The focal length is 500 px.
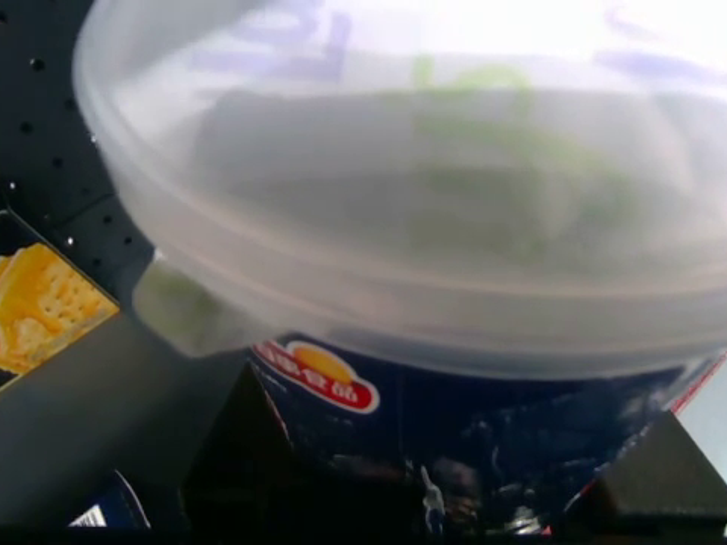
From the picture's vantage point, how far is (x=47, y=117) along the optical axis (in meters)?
0.265

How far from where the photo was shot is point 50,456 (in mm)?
276

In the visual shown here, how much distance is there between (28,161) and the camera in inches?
10.63

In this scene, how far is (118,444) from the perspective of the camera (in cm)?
27.5

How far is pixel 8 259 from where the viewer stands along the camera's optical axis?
0.837 feet

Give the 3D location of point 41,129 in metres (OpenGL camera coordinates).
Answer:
(-0.167, 0.074, -0.266)

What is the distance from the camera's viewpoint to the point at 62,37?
0.815 ft

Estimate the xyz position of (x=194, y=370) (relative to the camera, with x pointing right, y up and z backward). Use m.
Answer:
(-0.099, -0.057, -0.295)

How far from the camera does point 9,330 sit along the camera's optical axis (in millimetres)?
280

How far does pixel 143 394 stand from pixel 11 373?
0.082 m

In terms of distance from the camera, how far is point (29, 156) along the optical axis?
10.60 inches

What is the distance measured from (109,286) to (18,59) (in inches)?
5.78

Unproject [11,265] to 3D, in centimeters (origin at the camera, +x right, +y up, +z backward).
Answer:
(-17.8, 0.3, -25.8)

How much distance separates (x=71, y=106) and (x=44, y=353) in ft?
0.479

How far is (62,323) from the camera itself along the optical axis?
301mm

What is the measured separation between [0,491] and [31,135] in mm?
188

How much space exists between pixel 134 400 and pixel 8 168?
0.139 meters

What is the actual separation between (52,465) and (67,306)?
0.087 meters
